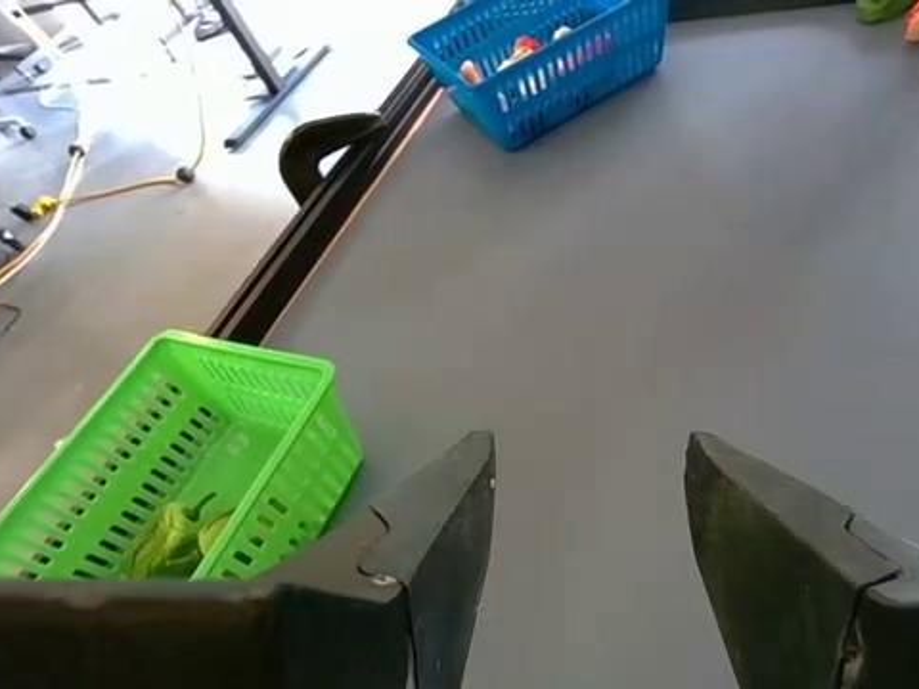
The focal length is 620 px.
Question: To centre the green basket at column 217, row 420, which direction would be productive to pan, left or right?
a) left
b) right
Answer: a)

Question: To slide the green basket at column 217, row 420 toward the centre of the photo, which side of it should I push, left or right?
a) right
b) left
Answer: b)

